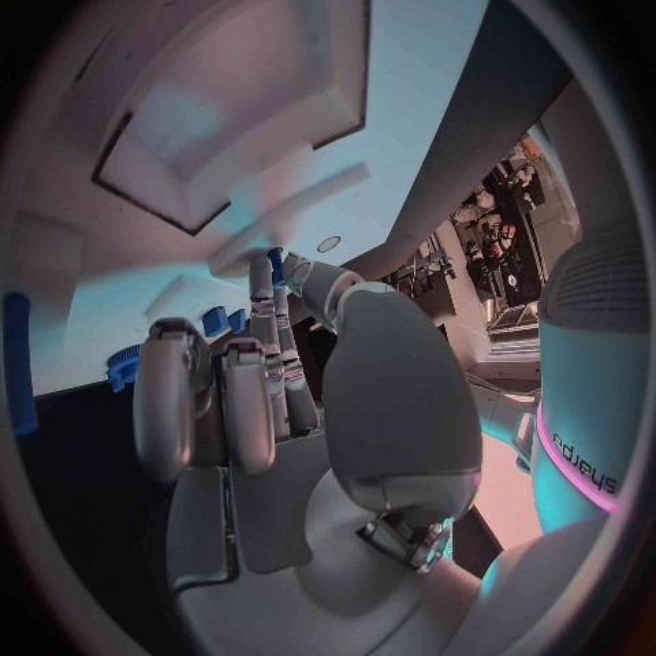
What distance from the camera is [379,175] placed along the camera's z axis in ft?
0.332

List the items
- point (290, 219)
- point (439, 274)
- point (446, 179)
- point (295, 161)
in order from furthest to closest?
point (439, 274)
point (446, 179)
point (290, 219)
point (295, 161)

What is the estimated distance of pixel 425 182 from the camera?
0.141 meters

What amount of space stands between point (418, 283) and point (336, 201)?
4.955ft

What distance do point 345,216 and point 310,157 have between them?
2.34 inches

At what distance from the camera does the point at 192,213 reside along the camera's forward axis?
0.045 metres

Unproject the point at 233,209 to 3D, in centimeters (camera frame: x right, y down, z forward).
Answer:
(-4.3, -4.5, 7.5)

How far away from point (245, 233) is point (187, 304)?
0.071 m

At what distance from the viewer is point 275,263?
0.118m

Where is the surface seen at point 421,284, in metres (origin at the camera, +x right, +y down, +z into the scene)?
(0.811, -0.280, 1.370)

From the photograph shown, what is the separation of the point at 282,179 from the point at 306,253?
7.4 cm

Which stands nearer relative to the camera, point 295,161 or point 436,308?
point 295,161

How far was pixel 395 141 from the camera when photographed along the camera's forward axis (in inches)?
3.03

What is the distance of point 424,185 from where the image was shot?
146mm

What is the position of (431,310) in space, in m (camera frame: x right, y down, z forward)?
(0.875, -0.107, 1.335)

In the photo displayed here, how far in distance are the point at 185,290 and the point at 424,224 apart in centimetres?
33.1

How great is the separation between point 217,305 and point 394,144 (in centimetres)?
16.5

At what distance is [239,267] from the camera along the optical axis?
0.381 feet

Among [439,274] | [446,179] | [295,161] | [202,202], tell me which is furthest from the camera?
[439,274]

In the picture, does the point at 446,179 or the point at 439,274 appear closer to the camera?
the point at 446,179

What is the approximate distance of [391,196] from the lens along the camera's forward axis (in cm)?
13.1

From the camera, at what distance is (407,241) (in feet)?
1.053

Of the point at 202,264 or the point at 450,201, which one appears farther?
the point at 450,201
